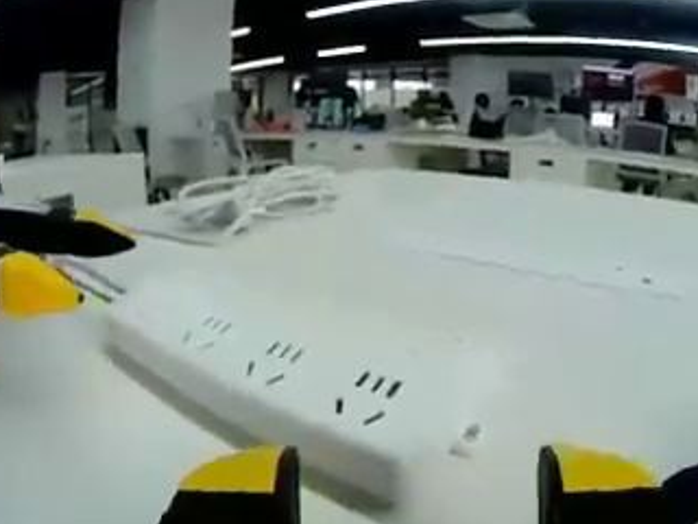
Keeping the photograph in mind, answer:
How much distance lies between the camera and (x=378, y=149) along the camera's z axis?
280.2 centimetres

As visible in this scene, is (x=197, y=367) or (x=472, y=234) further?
(x=472, y=234)

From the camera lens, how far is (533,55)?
469.2 centimetres

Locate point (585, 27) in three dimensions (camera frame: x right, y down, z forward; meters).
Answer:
(2.611, -2.707, 4.254)

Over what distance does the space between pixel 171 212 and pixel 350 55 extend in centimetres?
525.1

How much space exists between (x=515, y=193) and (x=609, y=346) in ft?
1.867

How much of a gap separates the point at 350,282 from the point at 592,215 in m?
0.426

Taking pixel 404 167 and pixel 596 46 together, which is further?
pixel 596 46

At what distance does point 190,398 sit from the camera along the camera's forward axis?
0.210 m

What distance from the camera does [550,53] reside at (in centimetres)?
460.2

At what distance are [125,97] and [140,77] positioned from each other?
0.346 m

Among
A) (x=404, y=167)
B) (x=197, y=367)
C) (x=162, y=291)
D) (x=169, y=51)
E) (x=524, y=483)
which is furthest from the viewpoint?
(x=169, y=51)

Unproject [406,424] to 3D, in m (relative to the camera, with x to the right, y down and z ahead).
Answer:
(0.018, 0.055, 0.147)

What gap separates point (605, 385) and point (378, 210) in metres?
0.450

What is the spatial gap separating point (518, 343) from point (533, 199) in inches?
20.36

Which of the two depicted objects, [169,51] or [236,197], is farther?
[169,51]

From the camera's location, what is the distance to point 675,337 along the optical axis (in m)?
0.231

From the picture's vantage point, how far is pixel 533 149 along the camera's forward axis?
215.3 cm

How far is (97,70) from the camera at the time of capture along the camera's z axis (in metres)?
4.623

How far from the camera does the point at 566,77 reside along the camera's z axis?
459.1cm

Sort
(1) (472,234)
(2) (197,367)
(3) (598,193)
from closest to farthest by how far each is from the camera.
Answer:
(2) (197,367), (1) (472,234), (3) (598,193)

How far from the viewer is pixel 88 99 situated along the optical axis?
4.697m

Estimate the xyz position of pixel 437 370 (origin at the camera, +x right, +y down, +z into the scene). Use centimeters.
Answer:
(3.3, 4.2, 17.2)
